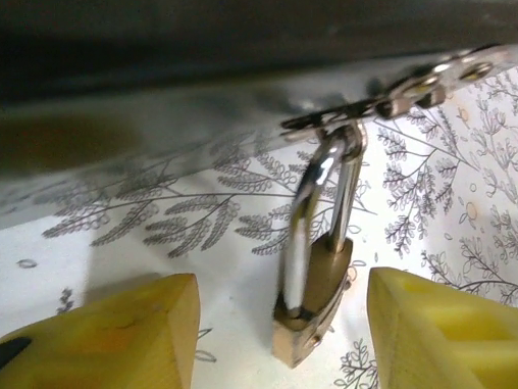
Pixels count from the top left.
delta to the small brass padlock (gripper frame): Right 0.6cm, down 0.6cm, back 0.2cm.
